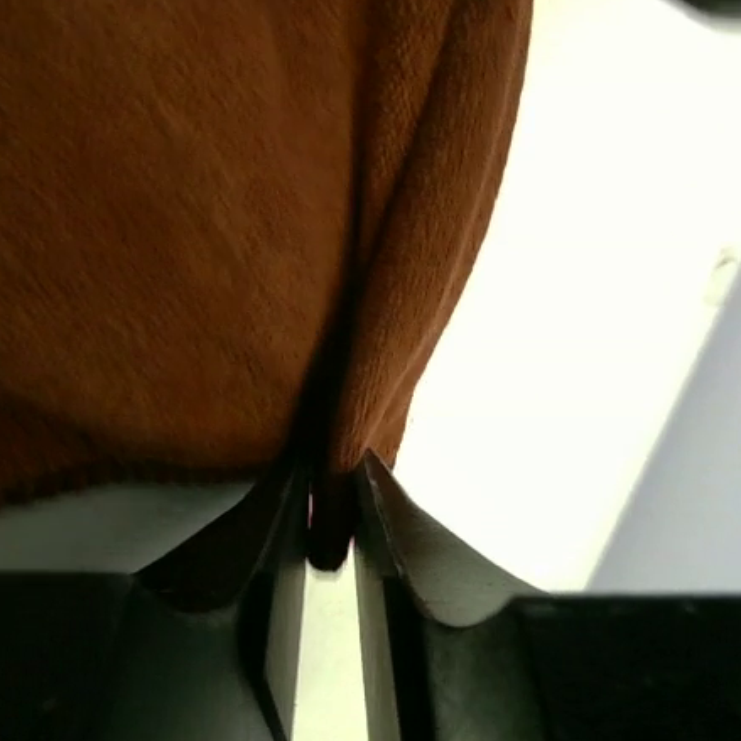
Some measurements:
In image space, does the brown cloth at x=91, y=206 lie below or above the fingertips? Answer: Above
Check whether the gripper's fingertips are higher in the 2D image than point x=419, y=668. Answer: Yes
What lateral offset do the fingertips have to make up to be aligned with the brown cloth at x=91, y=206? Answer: Left 3.2 cm
